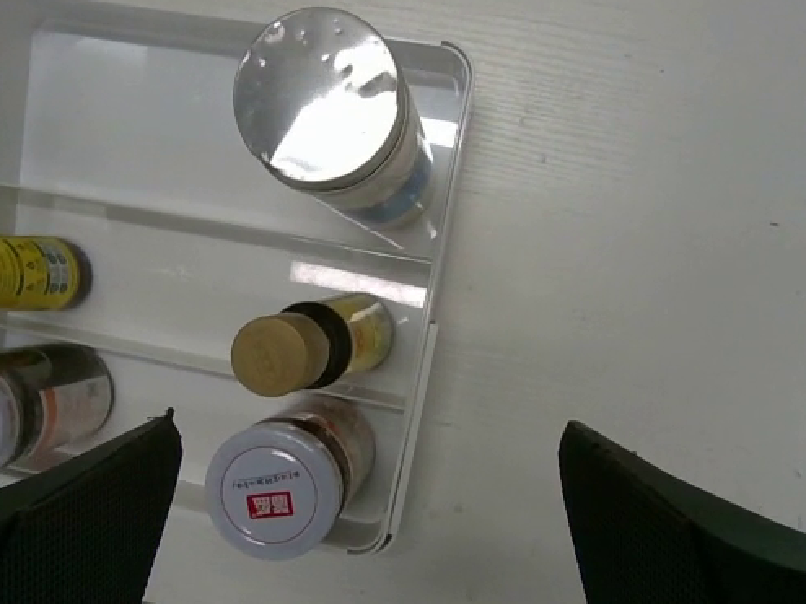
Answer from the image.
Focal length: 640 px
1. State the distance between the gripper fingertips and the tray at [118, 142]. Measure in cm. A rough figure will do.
approximately 31 cm
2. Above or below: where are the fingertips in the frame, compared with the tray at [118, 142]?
below
